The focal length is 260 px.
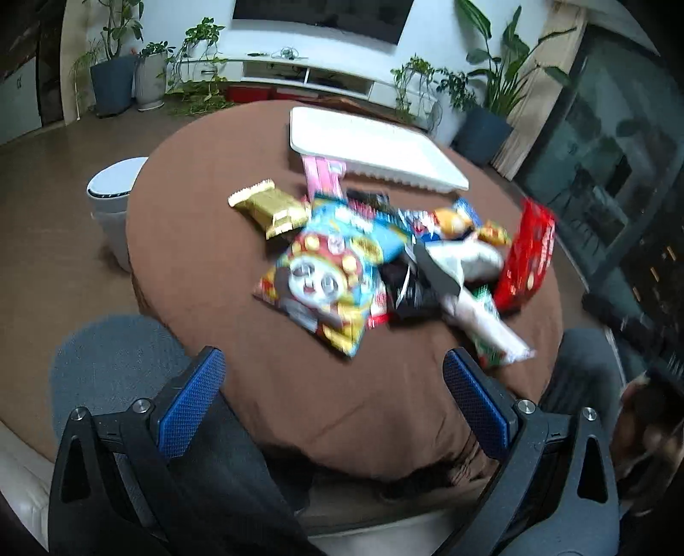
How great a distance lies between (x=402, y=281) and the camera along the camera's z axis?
227 millimetres

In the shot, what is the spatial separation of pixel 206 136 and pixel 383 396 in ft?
1.56

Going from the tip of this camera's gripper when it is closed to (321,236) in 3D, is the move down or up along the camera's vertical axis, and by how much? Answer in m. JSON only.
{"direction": "up", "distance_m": 0.065}

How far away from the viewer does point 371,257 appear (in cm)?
21.2

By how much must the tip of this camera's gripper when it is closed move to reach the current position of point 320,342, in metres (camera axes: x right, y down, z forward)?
(-0.013, 0.018, 0.073)

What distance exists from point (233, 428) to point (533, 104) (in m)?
3.39

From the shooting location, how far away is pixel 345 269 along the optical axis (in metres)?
0.20

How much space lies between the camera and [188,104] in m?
1.69

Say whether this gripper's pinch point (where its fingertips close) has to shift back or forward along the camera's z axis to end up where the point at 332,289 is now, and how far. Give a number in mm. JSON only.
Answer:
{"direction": "forward", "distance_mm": 67}

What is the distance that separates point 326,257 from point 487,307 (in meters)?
0.18

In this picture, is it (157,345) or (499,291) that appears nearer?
(157,345)

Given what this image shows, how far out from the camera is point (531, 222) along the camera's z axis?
0.23 meters

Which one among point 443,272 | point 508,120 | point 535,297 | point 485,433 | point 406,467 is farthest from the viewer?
point 508,120

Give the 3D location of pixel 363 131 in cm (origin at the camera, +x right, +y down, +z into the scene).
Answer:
(5.3, -29.3, 49.3)

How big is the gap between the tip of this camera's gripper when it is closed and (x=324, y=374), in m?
0.07

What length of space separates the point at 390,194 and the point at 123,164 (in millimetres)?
771

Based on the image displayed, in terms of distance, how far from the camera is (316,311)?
195 millimetres

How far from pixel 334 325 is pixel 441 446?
13.5 cm

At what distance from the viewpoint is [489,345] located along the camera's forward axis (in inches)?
7.55

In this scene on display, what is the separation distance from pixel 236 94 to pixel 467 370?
8.423 ft

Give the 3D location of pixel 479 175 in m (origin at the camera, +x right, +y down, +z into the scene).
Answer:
(0.378, -0.264, 0.608)

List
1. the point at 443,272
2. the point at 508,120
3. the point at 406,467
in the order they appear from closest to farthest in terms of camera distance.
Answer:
the point at 406,467, the point at 443,272, the point at 508,120

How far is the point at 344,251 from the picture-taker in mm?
208

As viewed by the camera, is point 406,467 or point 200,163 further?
point 200,163

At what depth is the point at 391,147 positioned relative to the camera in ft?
1.67

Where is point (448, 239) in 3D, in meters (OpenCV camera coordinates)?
(0.141, -0.044, 0.318)

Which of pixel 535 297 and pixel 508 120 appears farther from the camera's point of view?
pixel 508 120
